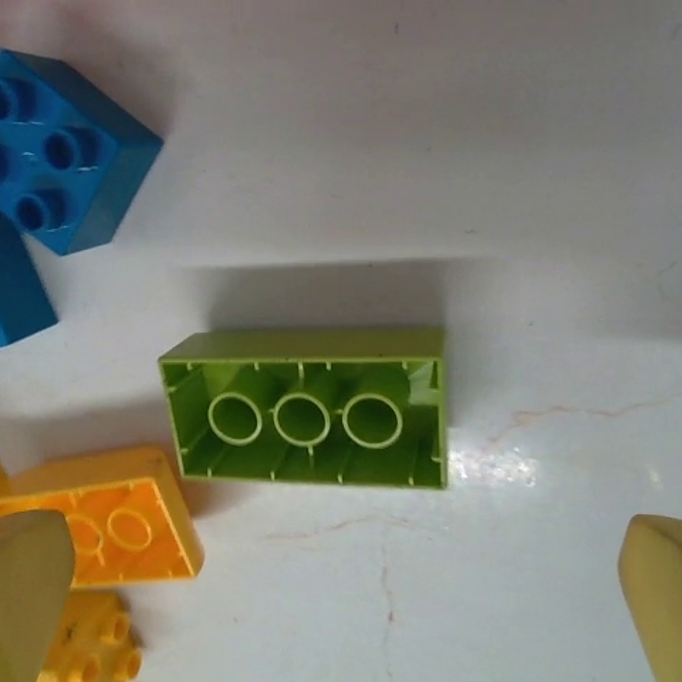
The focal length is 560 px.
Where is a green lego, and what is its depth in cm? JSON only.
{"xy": [306, 405], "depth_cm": 13.1}
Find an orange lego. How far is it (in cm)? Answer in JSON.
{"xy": [120, 500], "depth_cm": 14.7}
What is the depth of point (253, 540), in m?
0.168
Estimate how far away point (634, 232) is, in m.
0.119
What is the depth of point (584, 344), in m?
0.129
